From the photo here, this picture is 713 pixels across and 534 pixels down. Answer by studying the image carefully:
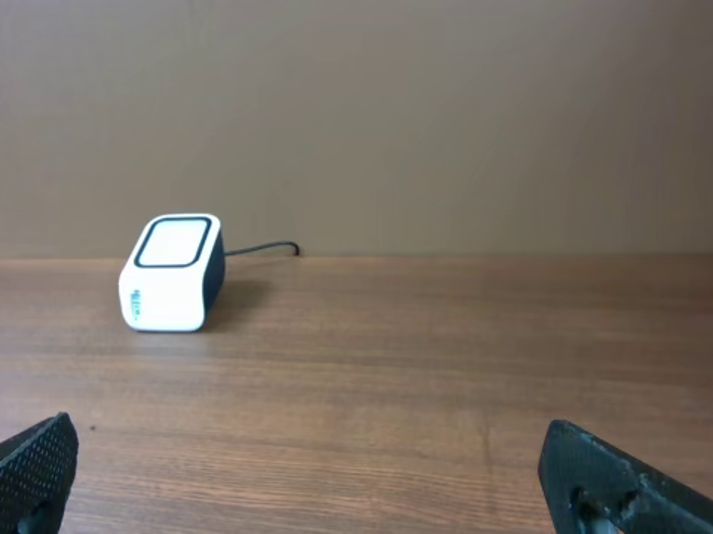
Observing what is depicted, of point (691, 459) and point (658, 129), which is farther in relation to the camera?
point (658, 129)

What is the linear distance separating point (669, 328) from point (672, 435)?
0.494ft

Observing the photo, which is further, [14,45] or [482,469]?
[14,45]

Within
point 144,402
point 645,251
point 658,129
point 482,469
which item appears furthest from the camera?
point 645,251

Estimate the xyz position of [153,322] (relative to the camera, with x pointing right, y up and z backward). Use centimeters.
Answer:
(-20.8, -5.7, -47.5)

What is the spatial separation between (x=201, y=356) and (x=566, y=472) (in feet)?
1.316

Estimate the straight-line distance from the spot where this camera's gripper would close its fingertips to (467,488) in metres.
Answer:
0.253

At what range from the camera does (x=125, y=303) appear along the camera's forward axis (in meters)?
0.469

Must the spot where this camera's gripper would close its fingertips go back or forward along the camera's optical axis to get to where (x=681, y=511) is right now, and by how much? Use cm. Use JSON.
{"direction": "back", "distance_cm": 2.9}

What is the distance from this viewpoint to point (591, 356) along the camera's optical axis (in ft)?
1.423

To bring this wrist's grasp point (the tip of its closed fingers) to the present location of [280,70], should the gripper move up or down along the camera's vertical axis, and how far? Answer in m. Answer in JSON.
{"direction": "up", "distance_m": 0.258}

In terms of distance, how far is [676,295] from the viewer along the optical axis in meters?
0.525

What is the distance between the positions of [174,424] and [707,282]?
558 millimetres

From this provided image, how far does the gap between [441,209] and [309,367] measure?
0.283 meters

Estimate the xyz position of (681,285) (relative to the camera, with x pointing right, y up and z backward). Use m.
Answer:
(0.345, -0.020, -0.548)

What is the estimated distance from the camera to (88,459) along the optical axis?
0.329 meters

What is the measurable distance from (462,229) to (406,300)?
0.476 feet

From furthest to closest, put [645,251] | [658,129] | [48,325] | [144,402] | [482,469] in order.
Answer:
[645,251]
[658,129]
[48,325]
[144,402]
[482,469]

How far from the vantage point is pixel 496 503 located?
0.986 ft

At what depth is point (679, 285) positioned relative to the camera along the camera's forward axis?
0.548m

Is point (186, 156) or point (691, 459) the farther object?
point (186, 156)

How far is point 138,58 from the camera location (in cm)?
53.7

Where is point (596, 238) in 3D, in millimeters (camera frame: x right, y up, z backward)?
(291, 35, -618)

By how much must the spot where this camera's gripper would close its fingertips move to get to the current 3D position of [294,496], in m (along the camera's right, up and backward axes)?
(-0.030, -0.112, -0.210)

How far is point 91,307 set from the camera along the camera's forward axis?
0.536 m

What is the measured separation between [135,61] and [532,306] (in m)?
0.521

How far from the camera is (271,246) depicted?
64.3 centimetres
